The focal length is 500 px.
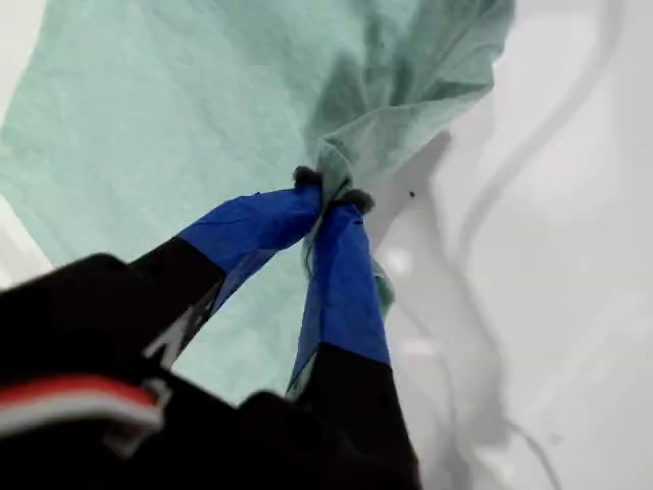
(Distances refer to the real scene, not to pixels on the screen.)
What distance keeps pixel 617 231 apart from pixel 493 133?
0.267ft

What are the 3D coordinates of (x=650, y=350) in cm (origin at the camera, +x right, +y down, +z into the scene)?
(17.3, 5.6, 26.6)

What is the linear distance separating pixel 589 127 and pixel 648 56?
0.039 meters

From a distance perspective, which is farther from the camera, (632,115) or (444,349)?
(444,349)

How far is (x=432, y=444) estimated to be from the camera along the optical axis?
0.330m

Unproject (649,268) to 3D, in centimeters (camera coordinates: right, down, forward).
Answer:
(16.7, 1.2, 25.9)

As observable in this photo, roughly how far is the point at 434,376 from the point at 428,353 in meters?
0.015

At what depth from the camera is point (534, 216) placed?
27.5 cm

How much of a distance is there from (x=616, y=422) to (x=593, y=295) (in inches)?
2.93

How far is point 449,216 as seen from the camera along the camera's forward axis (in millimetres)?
293

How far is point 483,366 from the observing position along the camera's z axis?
12.04 inches

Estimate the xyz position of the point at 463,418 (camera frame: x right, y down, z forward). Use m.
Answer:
(0.089, 0.109, 0.318)

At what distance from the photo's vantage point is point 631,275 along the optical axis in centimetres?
26.3

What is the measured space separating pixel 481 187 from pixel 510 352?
3.92 inches

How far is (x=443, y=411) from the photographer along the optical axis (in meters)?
0.322

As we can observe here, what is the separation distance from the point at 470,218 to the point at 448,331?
0.072 m

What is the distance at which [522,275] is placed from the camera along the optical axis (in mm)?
284

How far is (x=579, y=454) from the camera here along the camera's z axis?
0.294 metres

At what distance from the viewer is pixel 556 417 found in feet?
0.966
